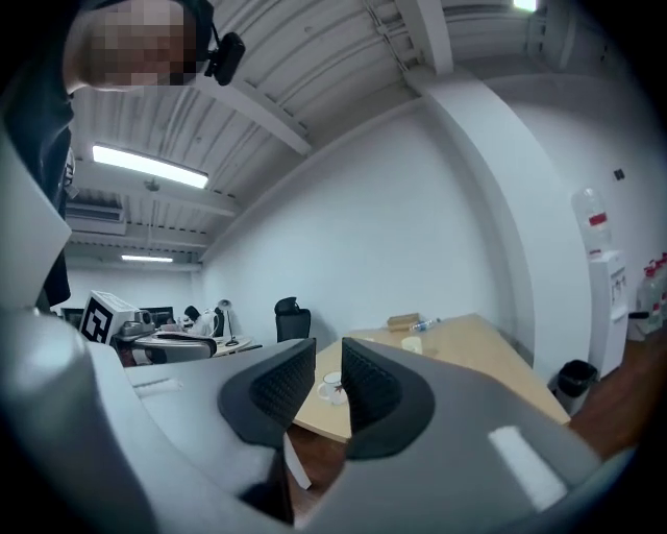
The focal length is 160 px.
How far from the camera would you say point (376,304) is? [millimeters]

Close to 1222 millimeters.

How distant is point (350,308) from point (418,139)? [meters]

It comes to 1.580 meters.

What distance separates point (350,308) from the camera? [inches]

Looks like 52.6 inches.

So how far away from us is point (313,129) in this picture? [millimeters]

Maybe 1464 millimeters.

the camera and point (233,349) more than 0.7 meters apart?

Yes

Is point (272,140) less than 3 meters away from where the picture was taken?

Yes

